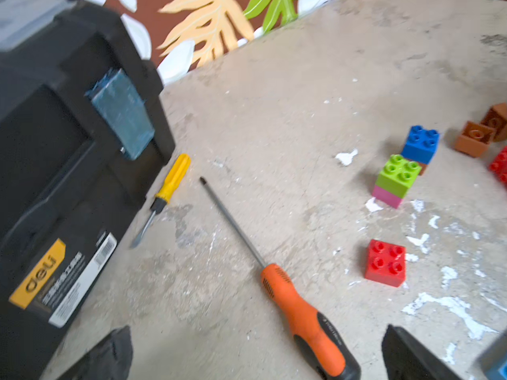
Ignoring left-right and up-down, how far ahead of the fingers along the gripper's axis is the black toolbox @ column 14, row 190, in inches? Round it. 4 in
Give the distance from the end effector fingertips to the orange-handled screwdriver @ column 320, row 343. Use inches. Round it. 5 in
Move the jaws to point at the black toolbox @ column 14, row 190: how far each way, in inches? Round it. left by 7 in; up by 0 in
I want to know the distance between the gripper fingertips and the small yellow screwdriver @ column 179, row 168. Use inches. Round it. 11 in
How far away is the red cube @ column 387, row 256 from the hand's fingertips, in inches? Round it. 8 in
